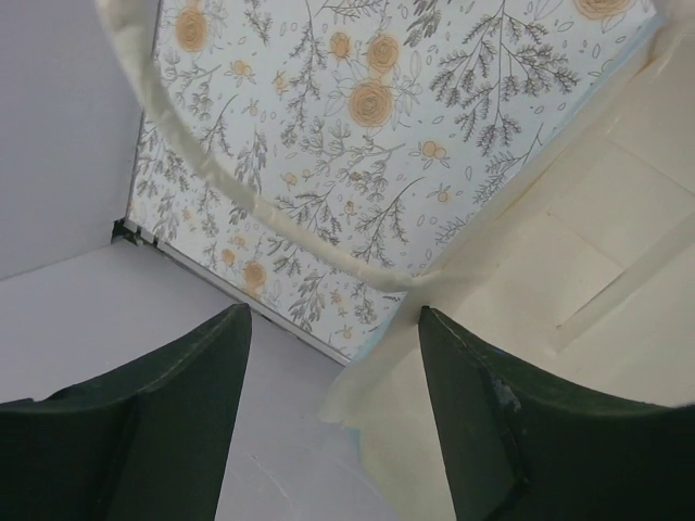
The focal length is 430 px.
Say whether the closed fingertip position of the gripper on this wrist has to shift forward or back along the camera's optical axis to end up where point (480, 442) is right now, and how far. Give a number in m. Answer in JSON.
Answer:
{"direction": "back", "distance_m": 0.061}

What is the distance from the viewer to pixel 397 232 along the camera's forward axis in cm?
39.6

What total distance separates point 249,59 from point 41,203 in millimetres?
265

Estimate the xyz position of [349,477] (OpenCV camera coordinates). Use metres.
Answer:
(0.009, 0.197, 0.393)

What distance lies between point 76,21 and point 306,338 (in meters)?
0.382

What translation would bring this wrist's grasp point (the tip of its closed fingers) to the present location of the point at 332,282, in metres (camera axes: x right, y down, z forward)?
(-0.005, 0.001, 0.292)

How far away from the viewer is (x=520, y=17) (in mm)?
308

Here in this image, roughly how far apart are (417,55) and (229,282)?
31.2 cm

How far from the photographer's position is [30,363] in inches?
14.76

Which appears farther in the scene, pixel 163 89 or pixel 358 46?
pixel 163 89

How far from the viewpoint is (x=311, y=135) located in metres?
0.401

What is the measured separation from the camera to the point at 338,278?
0.437 meters

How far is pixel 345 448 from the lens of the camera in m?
0.420

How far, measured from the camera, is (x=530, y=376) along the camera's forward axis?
8.6 cm

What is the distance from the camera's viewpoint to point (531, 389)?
77mm

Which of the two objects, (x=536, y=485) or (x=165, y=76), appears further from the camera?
(x=165, y=76)

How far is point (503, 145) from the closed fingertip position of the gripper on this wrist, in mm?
256

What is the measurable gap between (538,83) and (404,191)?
0.132 metres

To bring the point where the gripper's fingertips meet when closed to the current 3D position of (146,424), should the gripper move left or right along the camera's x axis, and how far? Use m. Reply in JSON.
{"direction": "left", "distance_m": 0.031}

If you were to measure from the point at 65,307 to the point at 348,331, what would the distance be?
0.979 feet

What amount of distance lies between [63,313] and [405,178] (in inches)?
14.59

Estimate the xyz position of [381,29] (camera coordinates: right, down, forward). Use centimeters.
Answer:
(3.5, -19.3, 34.8)

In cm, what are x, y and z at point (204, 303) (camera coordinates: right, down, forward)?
(-16.7, 4.9, 53.0)

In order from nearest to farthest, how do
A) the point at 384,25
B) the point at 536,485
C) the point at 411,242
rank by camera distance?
1. the point at 536,485
2. the point at 384,25
3. the point at 411,242

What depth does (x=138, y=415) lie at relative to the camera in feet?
0.223

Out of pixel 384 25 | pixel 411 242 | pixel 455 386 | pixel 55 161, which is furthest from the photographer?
pixel 55 161
